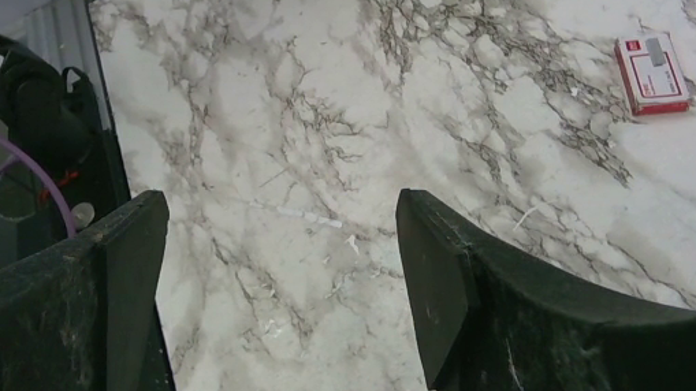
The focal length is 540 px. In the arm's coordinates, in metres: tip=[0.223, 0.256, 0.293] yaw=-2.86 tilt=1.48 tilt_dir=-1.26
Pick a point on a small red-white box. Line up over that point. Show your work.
Small red-white box: at (654, 82)
Going straight down, the gripper lands at: (409, 374)
Offset right in the image: about 0.215 m
Offset up in the image: about 0.190 m
Image right, in the arm's axes = (cos(yaw), sin(yaw)) = (cos(-2.86), sin(-2.86)) = (-0.961, -0.278)
Image up, in the arm's axes = (-sin(yaw), cos(yaw)) = (0.278, -0.961)
Move = offset right * image right + offset up * image up = 0.215 * (-0.961, -0.278) + 0.190 * (0.278, -0.961) = (-0.154, -0.242) m
New position = tip + move = (0.223, 0.256) + (-0.154, -0.242) = (0.069, 0.014) m
Length of the move = sqrt((-0.154)^2 + (-0.242)^2) = 0.287 m
Lined up before moving (within 0.02 m)? 0.287 >= 0.02, so no
